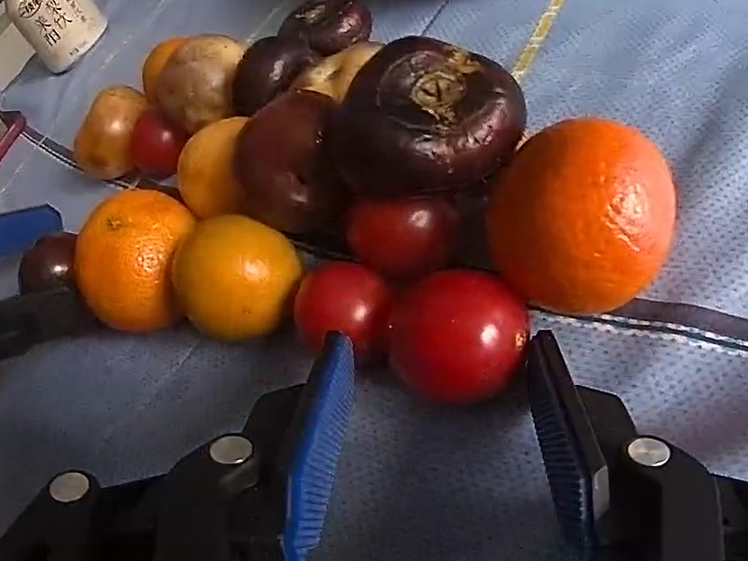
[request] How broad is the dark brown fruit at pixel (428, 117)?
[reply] 4.5 cm
